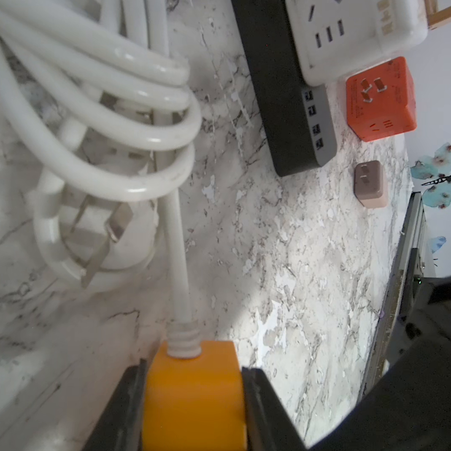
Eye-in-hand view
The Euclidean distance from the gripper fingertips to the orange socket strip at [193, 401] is 2.0cm.
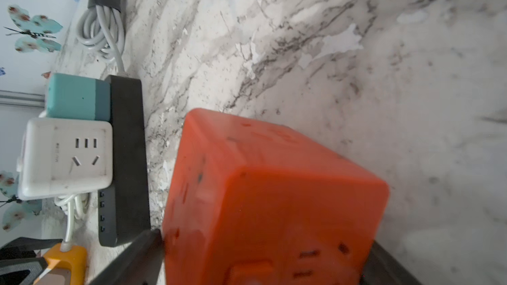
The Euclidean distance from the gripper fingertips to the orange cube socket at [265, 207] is 4.5cm.
